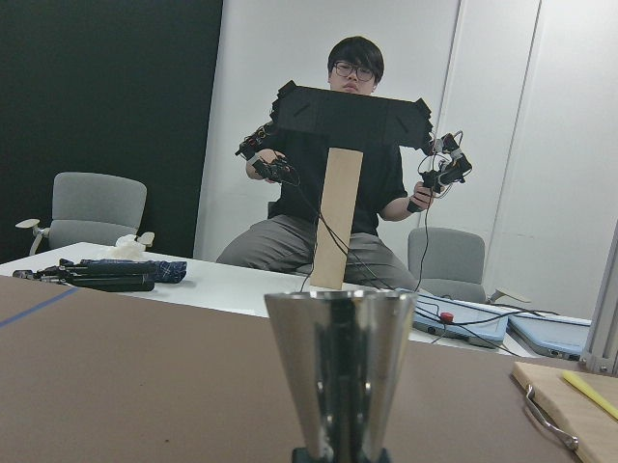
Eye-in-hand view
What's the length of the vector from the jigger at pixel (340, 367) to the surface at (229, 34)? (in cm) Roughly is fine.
about 253 centimeters
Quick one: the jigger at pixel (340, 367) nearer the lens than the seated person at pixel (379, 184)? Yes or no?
yes
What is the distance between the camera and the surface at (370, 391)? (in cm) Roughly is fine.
about 16 centimeters
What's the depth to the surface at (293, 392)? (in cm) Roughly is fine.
about 17 centimeters
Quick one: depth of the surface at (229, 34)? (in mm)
about 2392 millimeters
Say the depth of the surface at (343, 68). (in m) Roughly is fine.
about 1.60 meters
